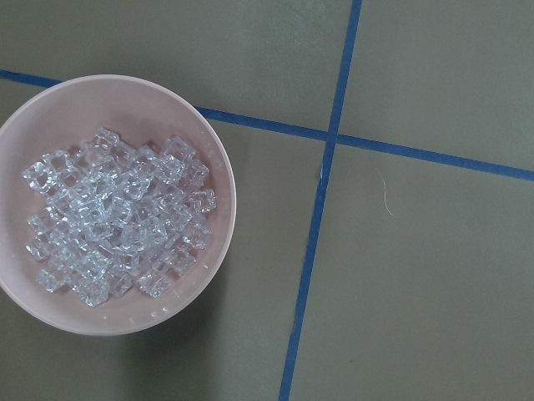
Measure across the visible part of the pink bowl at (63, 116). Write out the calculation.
Real span: about 20.0 cm
Opposite edges: (118, 75), (118, 333)
Span in pixels = 333 - 75 = 258 px
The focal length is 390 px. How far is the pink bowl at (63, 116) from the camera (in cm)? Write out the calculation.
Depth = focal length * real span / span in pixels = 390 * 20.0 / 258 = 30.2 cm
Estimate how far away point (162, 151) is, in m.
0.36
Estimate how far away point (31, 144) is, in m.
0.33
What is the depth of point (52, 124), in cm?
33.2
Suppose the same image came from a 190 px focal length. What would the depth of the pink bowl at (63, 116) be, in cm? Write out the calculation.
Depth = focal length * real span / span in pixels = 190 * 20.0 / 258 = 14.7 cm
